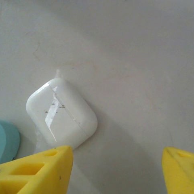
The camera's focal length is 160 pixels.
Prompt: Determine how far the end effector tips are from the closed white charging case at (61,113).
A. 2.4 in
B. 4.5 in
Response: A.

